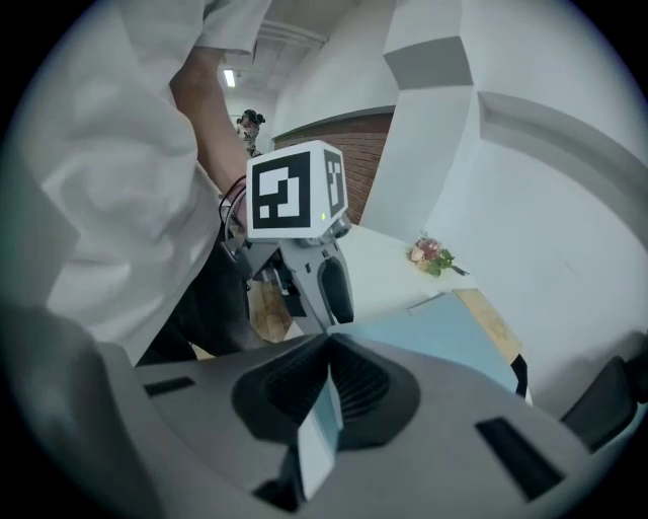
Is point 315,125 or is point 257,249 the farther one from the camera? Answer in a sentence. Point 315,125 lies farther out.
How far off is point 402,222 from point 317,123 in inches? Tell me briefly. Somewhere around 64.1 inches.
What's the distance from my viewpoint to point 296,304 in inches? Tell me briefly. Roughly 5.3 inches.
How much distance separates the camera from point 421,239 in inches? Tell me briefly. Approximately 19.6 inches.
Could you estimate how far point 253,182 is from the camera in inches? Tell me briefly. 4.1 inches or so.
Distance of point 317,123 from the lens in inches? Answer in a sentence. Its depth is about 56.1 inches.
